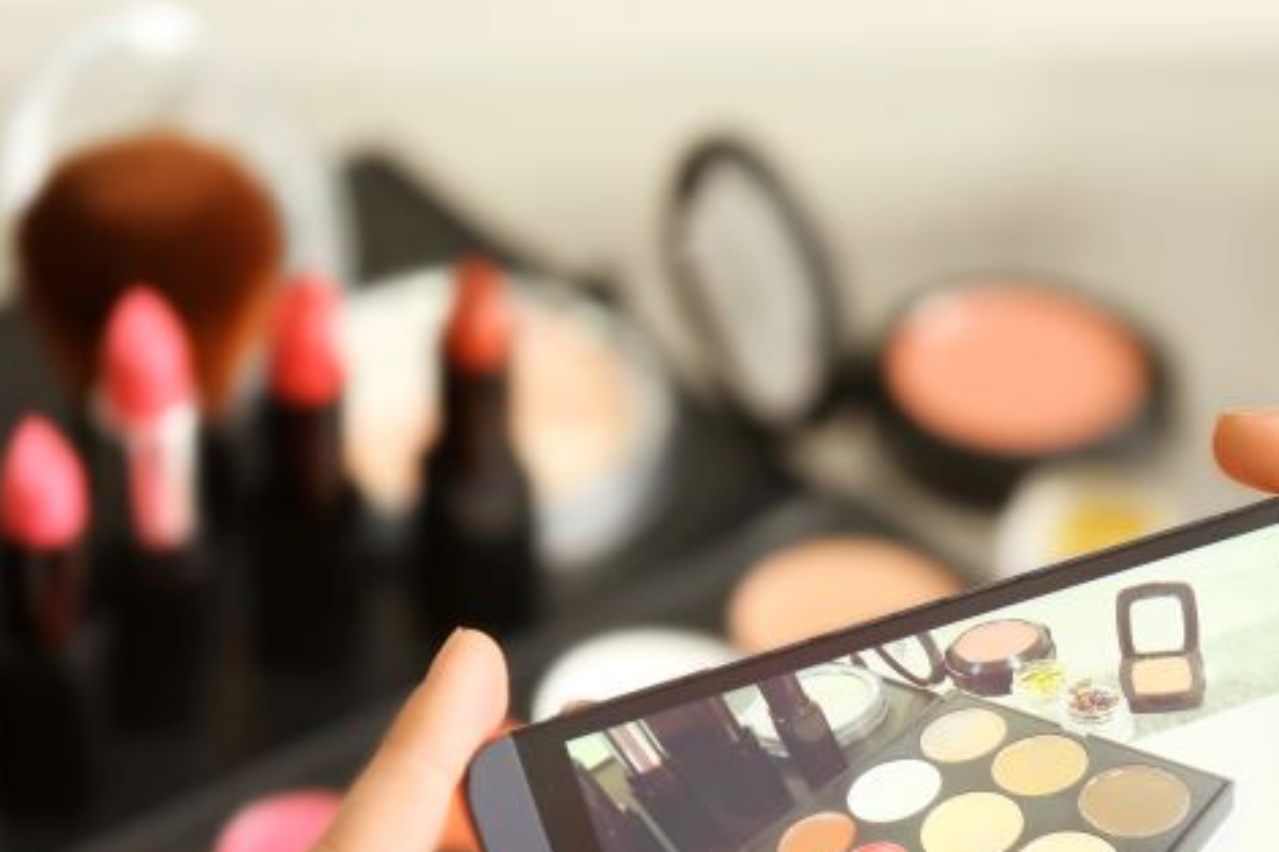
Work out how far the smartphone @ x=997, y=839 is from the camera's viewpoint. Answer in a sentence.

I'd say 72.5 cm.

